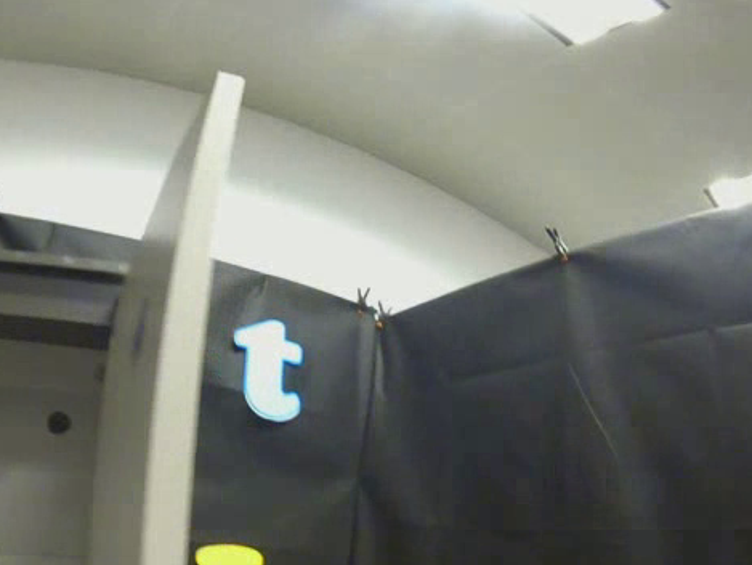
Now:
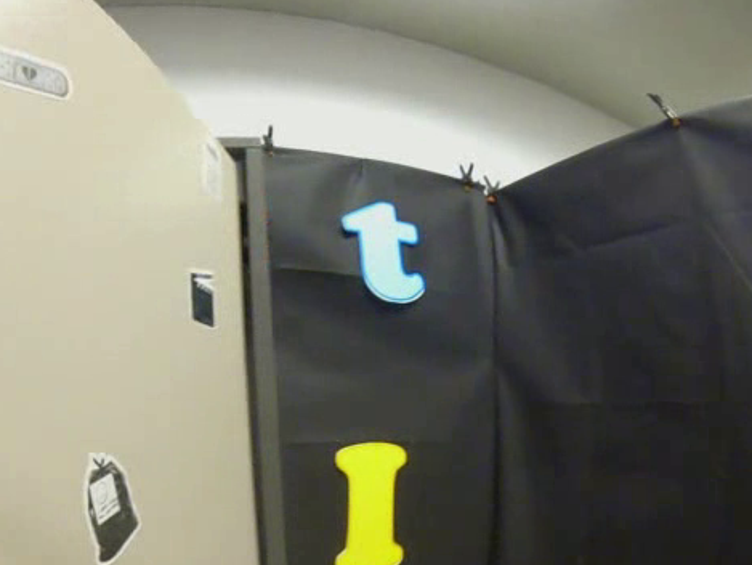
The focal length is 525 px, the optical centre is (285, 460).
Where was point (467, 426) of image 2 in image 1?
[325, 538]
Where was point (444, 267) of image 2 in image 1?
[322, 389]
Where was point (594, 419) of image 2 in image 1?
[441, 538]
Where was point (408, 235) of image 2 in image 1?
[292, 354]
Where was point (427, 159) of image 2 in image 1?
[328, 280]
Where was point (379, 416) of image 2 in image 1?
[242, 522]
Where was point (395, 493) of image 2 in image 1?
out of view
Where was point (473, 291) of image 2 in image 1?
[347, 413]
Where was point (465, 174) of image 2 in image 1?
[361, 297]
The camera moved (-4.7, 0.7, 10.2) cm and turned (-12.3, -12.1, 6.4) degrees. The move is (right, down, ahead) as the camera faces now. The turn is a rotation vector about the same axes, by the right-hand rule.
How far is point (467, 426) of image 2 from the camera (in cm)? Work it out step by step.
Same point in image 1: (325, 538)
Lens distortion: too large to triangulate
Depth ~ 123.3 cm
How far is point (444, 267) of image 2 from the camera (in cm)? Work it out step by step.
Same point in image 1: (322, 389)
Lens distortion: too large to triangulate
Depth ~ 118.2 cm
